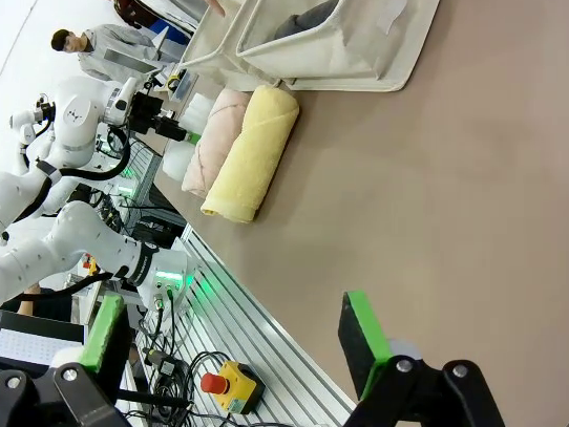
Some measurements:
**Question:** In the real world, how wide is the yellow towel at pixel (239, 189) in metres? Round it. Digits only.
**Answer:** 0.07

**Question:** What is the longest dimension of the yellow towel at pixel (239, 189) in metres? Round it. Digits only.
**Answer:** 0.21

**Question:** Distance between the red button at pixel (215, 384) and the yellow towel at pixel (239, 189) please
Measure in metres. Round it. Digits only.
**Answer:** 0.35

